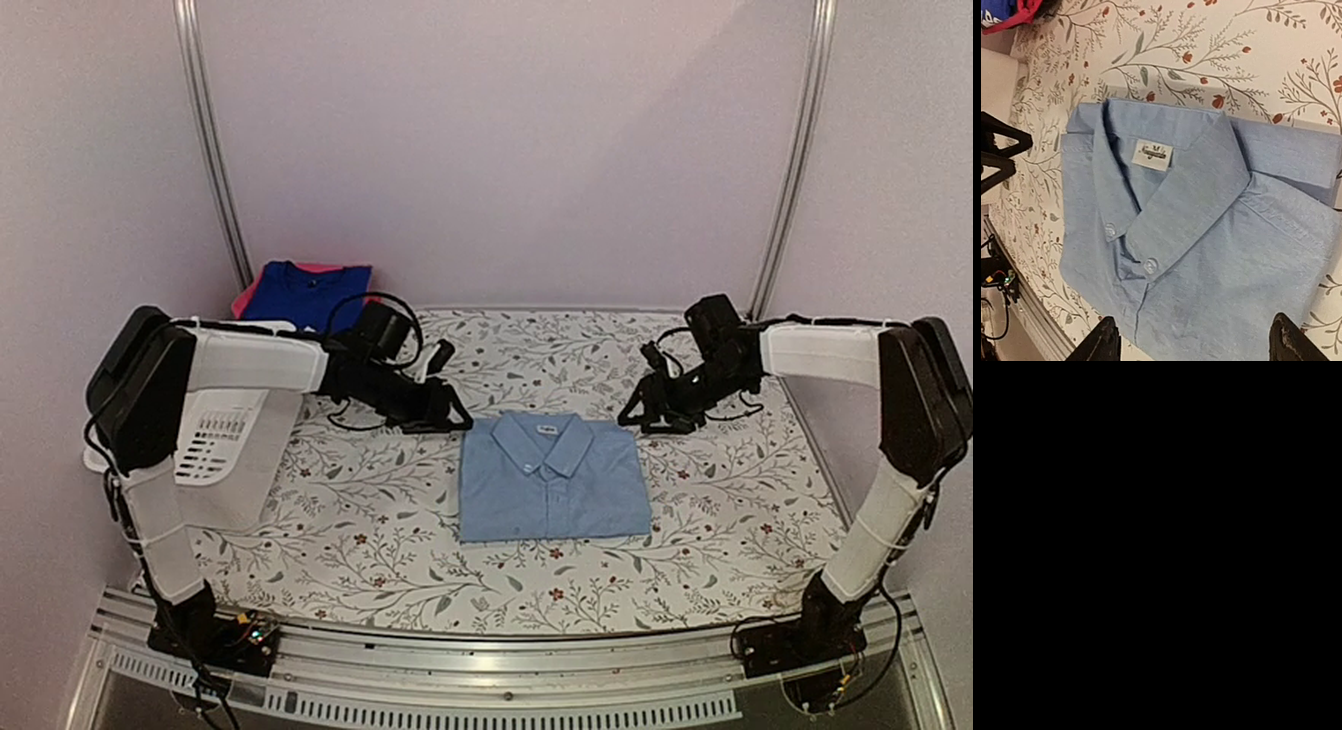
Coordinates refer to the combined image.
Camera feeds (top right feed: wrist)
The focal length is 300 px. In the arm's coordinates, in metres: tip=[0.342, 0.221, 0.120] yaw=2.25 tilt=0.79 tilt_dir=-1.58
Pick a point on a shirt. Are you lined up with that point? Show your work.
Shirt: pixel (1197, 232)
Where the gripper would land if lowered vertically: (1288, 266)
Offset right in the picture ≈ -0.063 m
Offset up in the picture ≈ 0.017 m
Picture right, in the arm's axes = (cos(yaw), sin(yaw)) = (cos(2.25), sin(2.25)) = (-0.628, 0.778)
Picture up, in the arm's axes = (-sin(yaw), cos(yaw)) = (-0.778, -0.628)
Move = offset right · picture right + offset up · picture up = -0.063 · (-0.628, 0.778) + 0.017 · (-0.778, -0.628) = (0.026, -0.060) m
Goal = tip + move = (0.342, 0.221) + (0.026, -0.060) = (0.368, 0.161) m
Distance to move = √(0.026² + (-0.060)²) = 0.065 m
Lined up (within 0.02 m)? 0.065 ≥ 0.02, so no
